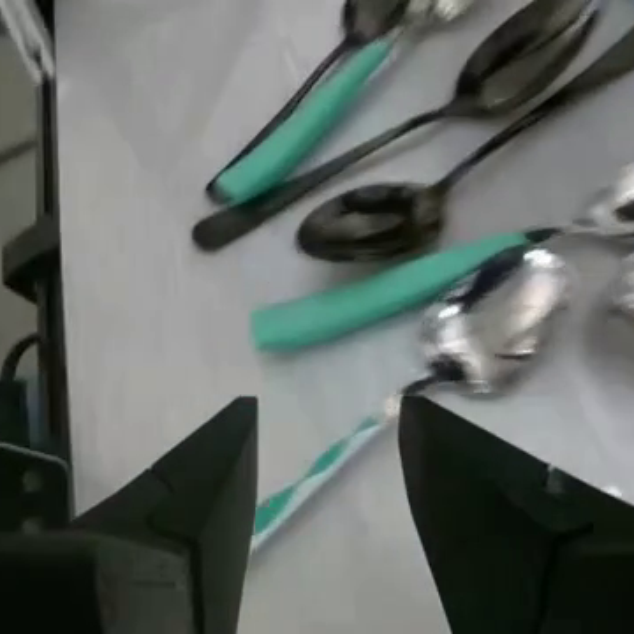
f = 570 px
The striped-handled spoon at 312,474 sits 21 cm from the camera.
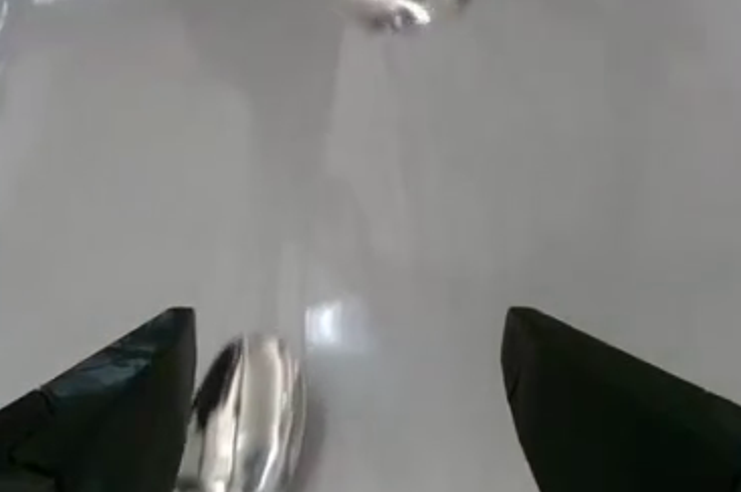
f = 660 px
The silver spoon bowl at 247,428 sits 20 cm from the camera.
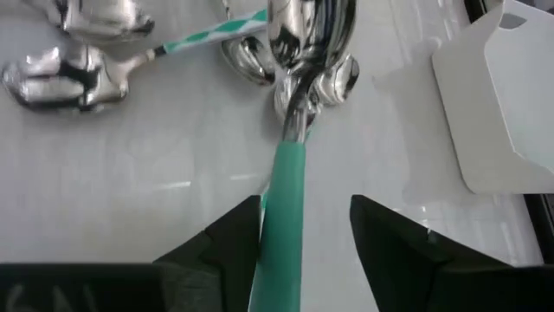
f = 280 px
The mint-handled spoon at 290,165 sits 10 cm from the camera.
